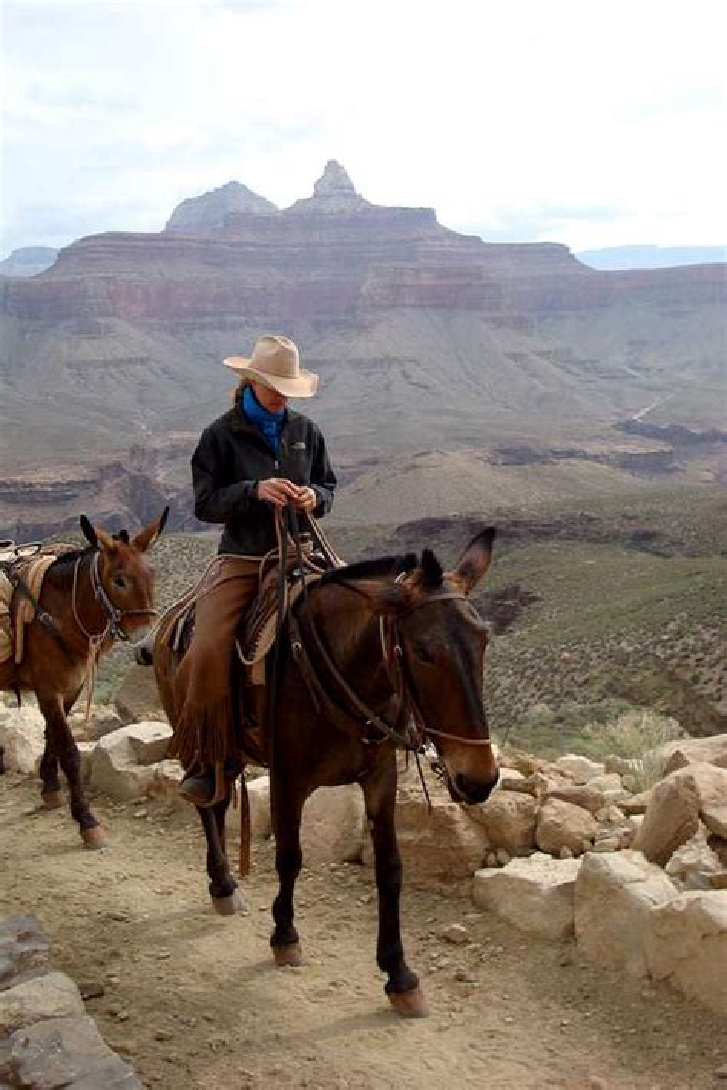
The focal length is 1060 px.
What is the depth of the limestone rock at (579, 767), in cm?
795.1
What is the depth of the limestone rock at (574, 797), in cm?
659.0
